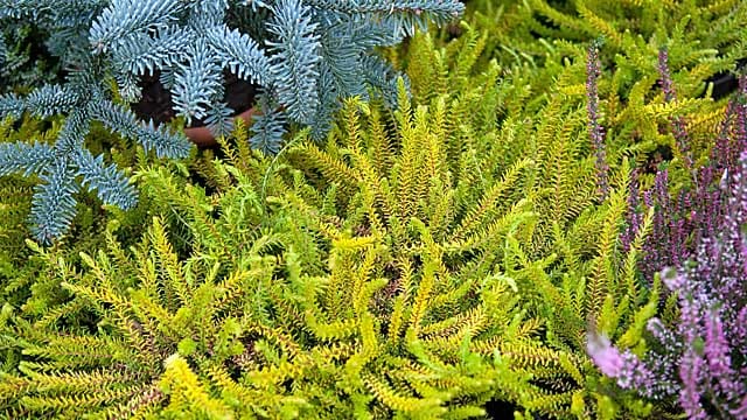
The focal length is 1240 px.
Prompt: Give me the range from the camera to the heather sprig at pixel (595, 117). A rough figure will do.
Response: Roughly 95 cm from the viewpoint.

